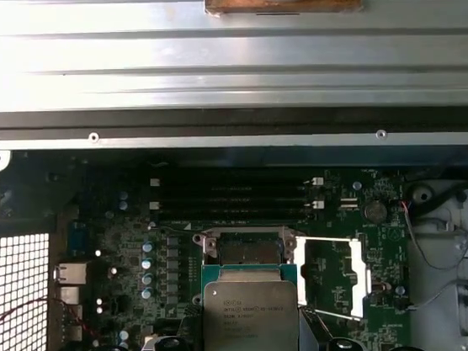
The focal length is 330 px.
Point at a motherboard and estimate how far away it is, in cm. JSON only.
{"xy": [146, 225], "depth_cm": 31.1}
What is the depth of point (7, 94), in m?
0.339
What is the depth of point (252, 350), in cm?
15.0
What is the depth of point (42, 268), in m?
0.265
